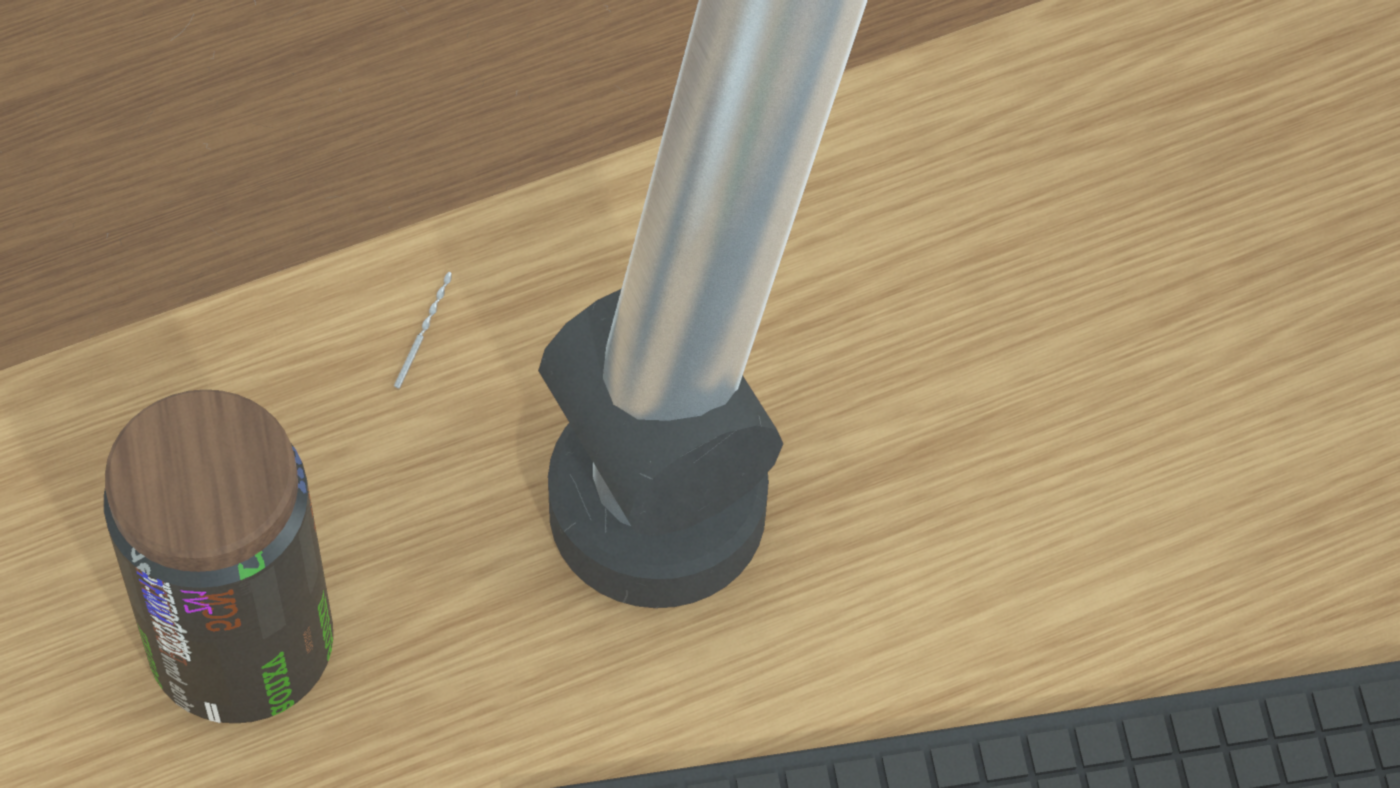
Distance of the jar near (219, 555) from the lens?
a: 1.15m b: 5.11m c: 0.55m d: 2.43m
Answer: a: 1.15m
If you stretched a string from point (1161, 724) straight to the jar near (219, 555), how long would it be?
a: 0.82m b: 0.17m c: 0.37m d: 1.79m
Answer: c: 0.37m
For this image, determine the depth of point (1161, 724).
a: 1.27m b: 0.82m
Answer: a: 1.27m
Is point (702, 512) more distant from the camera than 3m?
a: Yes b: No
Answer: b: No
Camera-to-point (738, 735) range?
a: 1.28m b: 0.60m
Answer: a: 1.28m
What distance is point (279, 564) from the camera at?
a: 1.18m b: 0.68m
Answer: a: 1.18m
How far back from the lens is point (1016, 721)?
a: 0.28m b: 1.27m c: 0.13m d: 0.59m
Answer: b: 1.27m
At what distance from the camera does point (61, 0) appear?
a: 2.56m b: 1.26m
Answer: a: 2.56m
